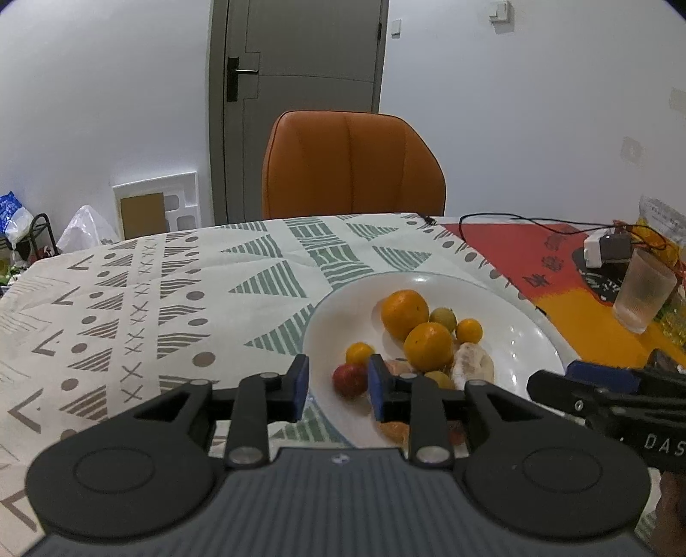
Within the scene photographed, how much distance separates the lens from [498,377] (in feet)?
0.760

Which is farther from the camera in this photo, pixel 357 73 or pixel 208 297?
pixel 357 73

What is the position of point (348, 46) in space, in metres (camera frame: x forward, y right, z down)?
(1.291, 0.044, -1.223)

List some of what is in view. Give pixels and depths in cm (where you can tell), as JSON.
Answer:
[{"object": "grey door", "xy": [300, 77], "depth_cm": 132.0}, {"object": "frosted plastic cup", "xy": [643, 291]}, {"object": "small red fruit", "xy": [350, 379], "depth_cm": 20.4}, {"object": "white plate", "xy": [521, 332], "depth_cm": 24.6}, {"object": "worktop", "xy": [142, 296], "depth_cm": 29.0}, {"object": "orange padded leather chair", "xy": [353, 165], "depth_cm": 73.5}]

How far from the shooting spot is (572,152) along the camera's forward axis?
0.638 m

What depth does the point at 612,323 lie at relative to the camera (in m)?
0.321

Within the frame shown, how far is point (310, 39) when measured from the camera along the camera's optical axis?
1214mm

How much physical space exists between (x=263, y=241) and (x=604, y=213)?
0.810 meters

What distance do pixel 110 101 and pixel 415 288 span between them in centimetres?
163.2

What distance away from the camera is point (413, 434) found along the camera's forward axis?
0.068 meters

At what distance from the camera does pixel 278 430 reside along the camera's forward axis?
0.628ft

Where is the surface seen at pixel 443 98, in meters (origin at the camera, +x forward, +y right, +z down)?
(1.068, 0.415, -0.749)

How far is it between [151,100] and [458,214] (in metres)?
1.471

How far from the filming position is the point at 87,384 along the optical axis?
185 mm

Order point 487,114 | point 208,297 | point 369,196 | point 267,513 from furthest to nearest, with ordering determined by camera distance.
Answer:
point 487,114 → point 369,196 → point 208,297 → point 267,513

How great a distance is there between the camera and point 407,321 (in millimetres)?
250

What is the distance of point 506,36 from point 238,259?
1.060 meters

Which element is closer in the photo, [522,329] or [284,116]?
[522,329]
